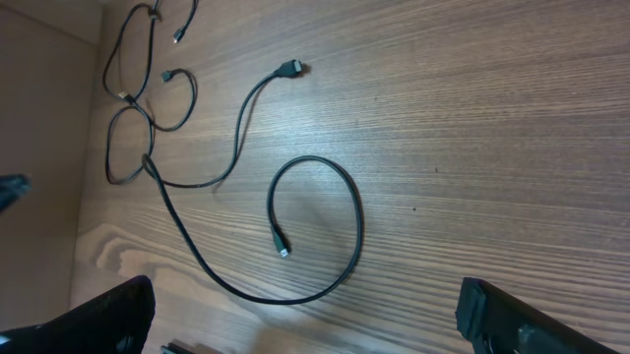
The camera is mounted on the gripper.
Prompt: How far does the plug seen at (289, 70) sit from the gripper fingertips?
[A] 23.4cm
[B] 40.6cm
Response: [B] 40.6cm

